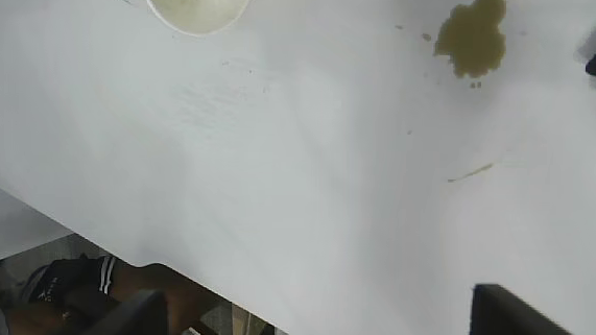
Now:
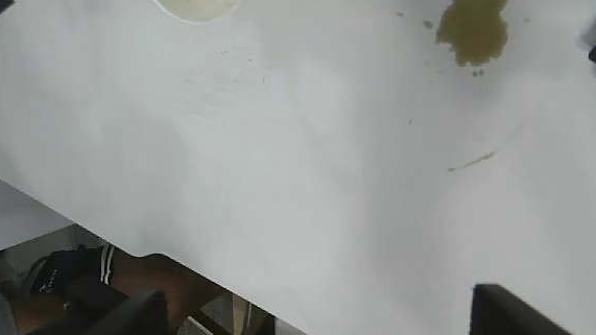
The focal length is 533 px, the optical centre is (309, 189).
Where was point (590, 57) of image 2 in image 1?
[587, 70]
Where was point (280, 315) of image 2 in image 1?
[278, 325]
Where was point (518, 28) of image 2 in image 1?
[515, 41]
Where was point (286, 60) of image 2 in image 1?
[286, 71]
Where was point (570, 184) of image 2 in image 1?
[568, 195]
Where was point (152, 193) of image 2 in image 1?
[152, 203]
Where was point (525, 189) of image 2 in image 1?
[523, 200]
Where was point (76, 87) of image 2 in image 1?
[77, 97]
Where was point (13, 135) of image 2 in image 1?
[13, 144]
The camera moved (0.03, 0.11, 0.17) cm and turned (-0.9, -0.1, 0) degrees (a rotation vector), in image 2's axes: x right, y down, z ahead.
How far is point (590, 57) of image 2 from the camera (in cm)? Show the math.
Same point in image 1: (587, 70)
Lens distortion: small
With the camera's turn undone = (587, 70) rotated by (0.9, 0.1, 0) degrees = (589, 61)
Parallax in y = 61 - 57 = 4 px, too small to triangulate
Estimated depth ≈ 23.6 cm
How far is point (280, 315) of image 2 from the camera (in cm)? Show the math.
Same point in image 1: (278, 325)
Lens distortion: small
With the camera's turn undone = (278, 325) rotated by (0.9, 0.1, 0) degrees = (279, 316)
Parallax in x = 279 - 280 = -1 px, too small to triangulate
Estimated depth ≈ 42.9 cm
